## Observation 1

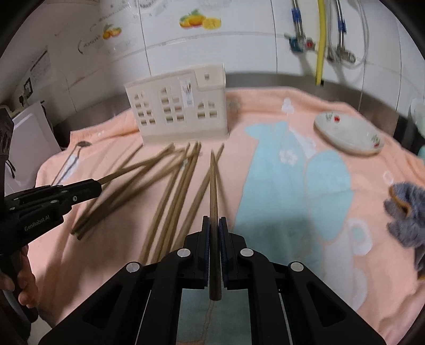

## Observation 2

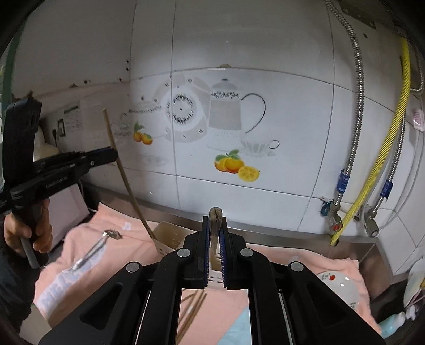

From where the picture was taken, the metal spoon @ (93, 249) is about 0.399 m away.
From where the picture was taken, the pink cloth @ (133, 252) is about 0.427 m away.
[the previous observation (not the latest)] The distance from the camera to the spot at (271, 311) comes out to 0.041 m.
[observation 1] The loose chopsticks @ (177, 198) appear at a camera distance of 0.209 m.
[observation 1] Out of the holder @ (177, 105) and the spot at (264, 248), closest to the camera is the spot at (264, 248).
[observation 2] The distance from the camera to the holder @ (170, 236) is 0.383 m.
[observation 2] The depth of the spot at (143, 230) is 0.472 m.
